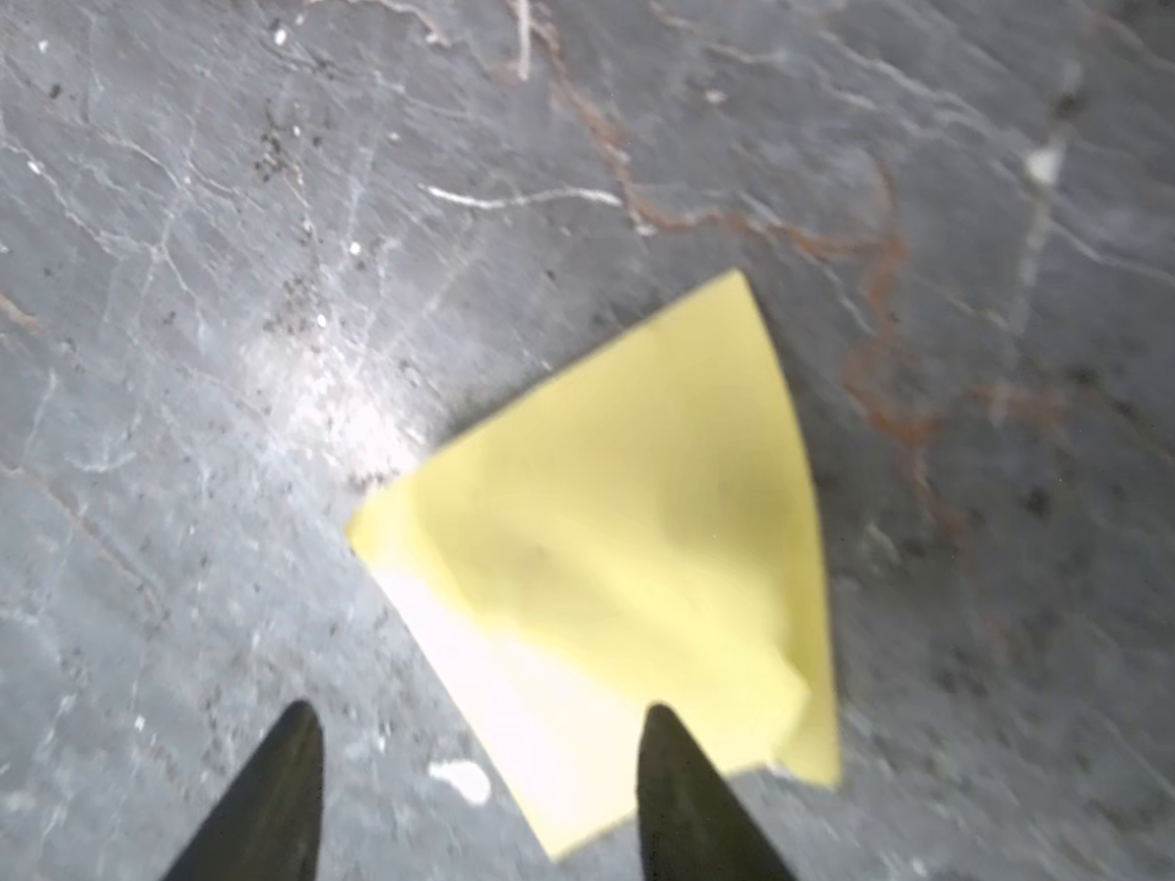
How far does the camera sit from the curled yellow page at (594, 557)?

From the viewpoint of this photo, the curled yellow page at (594, 557) is 119 millimeters away.

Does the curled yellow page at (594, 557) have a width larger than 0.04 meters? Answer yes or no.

Yes.

